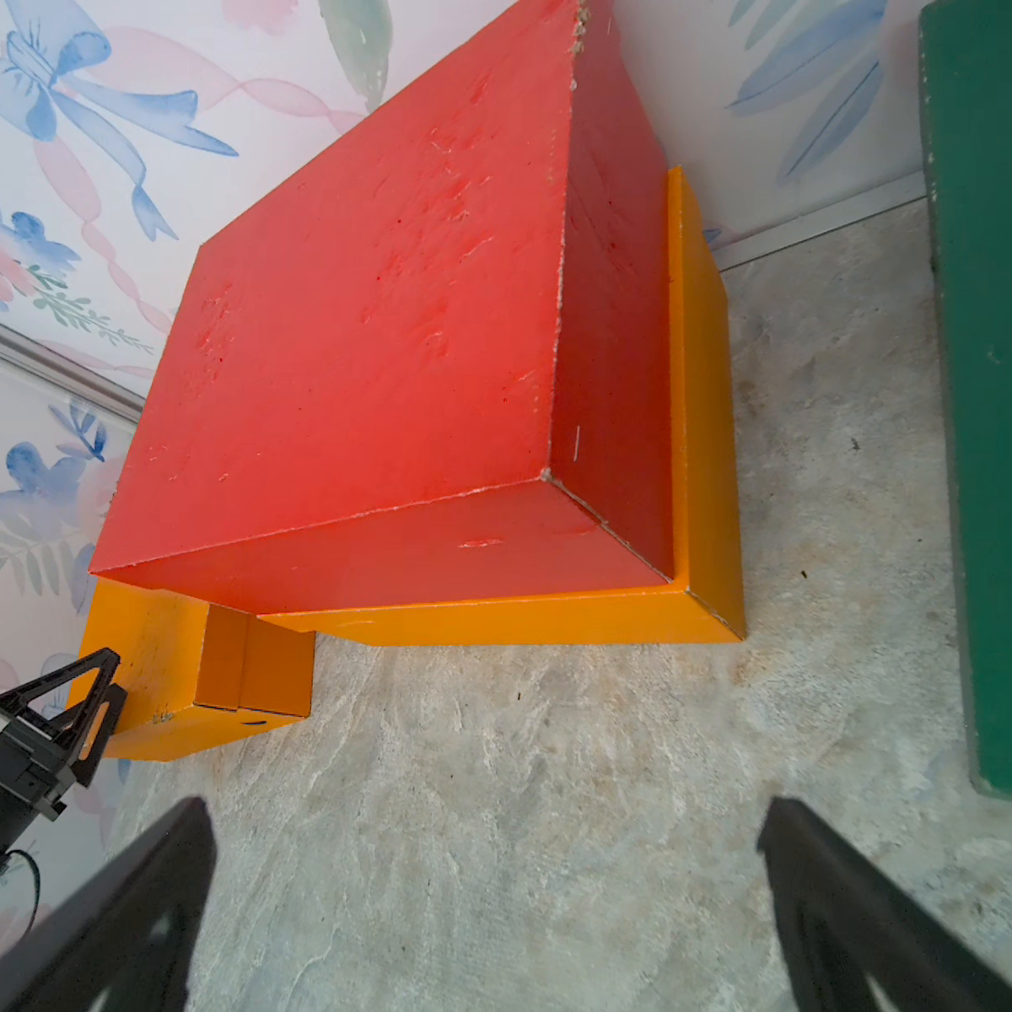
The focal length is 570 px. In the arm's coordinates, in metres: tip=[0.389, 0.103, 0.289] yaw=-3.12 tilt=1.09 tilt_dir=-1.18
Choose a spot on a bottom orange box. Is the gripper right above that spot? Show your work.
Bottom orange box: pixel (692, 609)
Where the gripper would land: (802, 843)
Error right in the image ~ -0.013 m
Error up in the image ~ 0.093 m
Image right, in the arm's axes = (cos(yaw), sin(yaw)) = (cos(-3.12), sin(-3.12)) = (-1.000, -0.022)
Image up, in the arm's axes = (-sin(yaw), cos(yaw)) = (0.022, -1.000)
Move = error right * image right + error up * image up = -0.013 * (-1.000, -0.022) + 0.093 * (0.022, -1.000) = (0.015, -0.093) m
Goal = tip + move = (0.389, 0.103) + (0.015, -0.093) = (0.404, 0.010) m
Distance to move = sqrt(0.015**2 + (-0.093)**2) = 0.094 m
Lined up (within 0.02 m)? 0.094 >= 0.02, so no
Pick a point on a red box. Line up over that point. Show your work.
Red box: pixel (406, 437)
Where the gripper would land: (802, 843)
Error right in the image ~ -0.070 m
Error up in the image ~ 0.125 m
Image right, in the arm's axes = (cos(yaw), sin(yaw)) = (cos(-3.12), sin(-3.12)) = (-1.000, -0.022)
Image up, in the arm's axes = (-sin(yaw), cos(yaw)) = (0.022, -1.000)
Move = error right * image right + error up * image up = -0.070 * (-1.000, -0.022) + 0.125 * (0.022, -1.000) = (0.073, -0.123) m
Goal = tip + move = (0.389, 0.103) + (0.073, -0.123) = (0.462, -0.020) m
Distance to move = sqrt(0.073**2 + (-0.123)**2) = 0.143 m
Lined up before the move (within 0.02 m)? 0.143 >= 0.02, so no
